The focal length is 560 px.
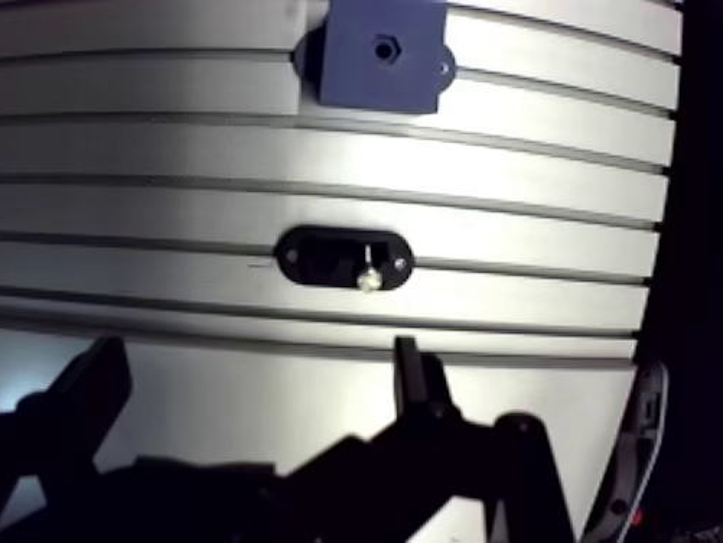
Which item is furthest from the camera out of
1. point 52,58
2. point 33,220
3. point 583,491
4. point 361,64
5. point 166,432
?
point 583,491

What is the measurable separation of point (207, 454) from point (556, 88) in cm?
42.3

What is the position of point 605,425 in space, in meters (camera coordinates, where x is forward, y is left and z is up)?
(0.467, -0.228, -0.142)

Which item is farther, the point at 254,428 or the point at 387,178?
the point at 254,428

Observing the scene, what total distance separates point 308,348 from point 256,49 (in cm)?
23.8

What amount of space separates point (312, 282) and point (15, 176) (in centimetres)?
27.2

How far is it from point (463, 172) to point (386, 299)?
0.116m

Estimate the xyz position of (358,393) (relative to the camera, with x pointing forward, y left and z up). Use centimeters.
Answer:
(44.6, 0.2, -10.0)

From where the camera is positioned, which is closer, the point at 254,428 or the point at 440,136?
the point at 440,136

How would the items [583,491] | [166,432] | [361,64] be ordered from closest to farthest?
[361,64]
[166,432]
[583,491]

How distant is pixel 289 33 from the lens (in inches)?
15.04

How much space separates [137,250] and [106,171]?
0.069 metres

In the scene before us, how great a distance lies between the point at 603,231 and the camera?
433 millimetres

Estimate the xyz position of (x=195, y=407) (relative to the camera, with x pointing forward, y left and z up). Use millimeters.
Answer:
(438, 138, -113)

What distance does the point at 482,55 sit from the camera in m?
0.392

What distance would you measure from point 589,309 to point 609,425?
0.118m

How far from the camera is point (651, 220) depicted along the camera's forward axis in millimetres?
431

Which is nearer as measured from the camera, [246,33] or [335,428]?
[246,33]

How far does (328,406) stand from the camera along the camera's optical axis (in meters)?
0.447

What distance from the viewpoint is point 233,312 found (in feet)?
1.433

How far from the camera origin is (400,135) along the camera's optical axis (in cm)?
40.9

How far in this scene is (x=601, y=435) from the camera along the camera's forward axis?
46.9 centimetres

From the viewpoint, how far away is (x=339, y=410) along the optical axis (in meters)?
0.448
